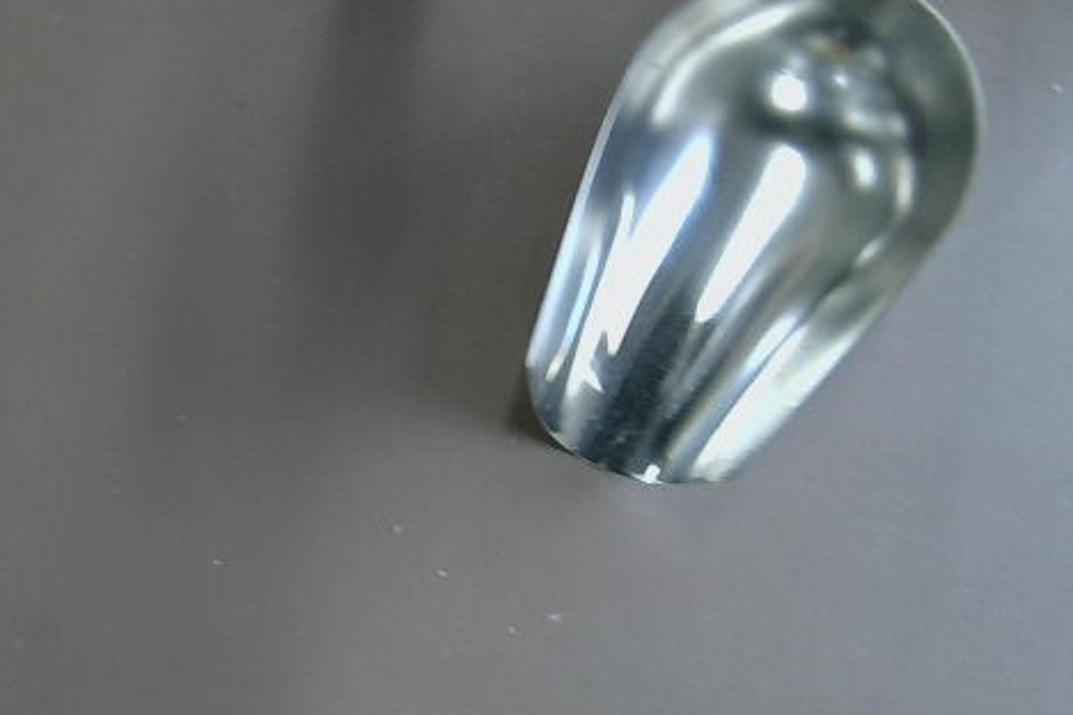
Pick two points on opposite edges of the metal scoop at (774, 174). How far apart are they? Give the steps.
Real size ≈ 10.1 cm
Endpoints: (609, 105), (937, 242)
Apparent size = √((937 - 609)² + (242 - 105)²) = 355 px
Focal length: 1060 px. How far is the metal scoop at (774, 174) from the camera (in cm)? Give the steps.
Distance from the camera = focal length · real size / apparent size = 1060 · 10.1 / 355 = 30.2 cm
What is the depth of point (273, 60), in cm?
32.8
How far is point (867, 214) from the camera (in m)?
0.303
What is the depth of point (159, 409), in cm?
31.9
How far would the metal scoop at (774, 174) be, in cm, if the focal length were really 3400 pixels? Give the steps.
Distance from the camera = focal length · real size / apparent size = 3400 · 10.1 / 355 = 96.7 cm
